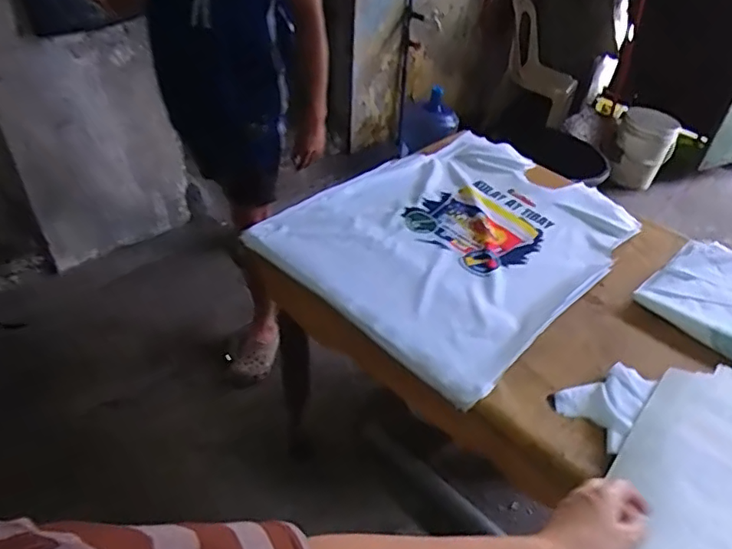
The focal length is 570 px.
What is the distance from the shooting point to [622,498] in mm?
485

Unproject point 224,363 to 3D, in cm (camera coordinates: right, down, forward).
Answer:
(-45.5, 28.8, 187.1)

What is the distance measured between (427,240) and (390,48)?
64.26 inches

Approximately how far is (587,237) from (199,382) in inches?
47.73

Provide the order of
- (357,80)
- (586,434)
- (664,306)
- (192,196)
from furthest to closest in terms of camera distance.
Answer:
(357,80) → (192,196) → (664,306) → (586,434)

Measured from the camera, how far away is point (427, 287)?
100.6 centimetres

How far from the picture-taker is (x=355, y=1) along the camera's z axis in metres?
2.238

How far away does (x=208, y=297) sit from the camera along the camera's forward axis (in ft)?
6.617

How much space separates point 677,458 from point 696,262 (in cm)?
52.7

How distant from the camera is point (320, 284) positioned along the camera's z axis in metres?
1.019

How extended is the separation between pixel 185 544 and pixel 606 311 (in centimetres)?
93.8

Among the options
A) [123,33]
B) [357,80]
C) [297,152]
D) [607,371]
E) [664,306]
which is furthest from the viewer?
[357,80]

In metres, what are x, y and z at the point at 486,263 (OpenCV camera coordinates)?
(0.232, -0.021, 1.081)

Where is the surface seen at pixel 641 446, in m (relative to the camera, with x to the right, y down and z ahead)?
(0.376, 0.234, 0.751)

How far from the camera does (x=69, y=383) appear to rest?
1.810 meters

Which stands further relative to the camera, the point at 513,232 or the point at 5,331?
the point at 5,331

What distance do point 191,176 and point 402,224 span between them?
1241 millimetres

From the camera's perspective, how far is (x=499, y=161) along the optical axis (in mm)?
1370

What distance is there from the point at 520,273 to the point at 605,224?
0.287m

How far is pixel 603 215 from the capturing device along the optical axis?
1.224 metres

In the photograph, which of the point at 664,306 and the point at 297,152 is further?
the point at 297,152

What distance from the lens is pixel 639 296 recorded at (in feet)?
3.372

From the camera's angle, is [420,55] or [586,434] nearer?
[586,434]
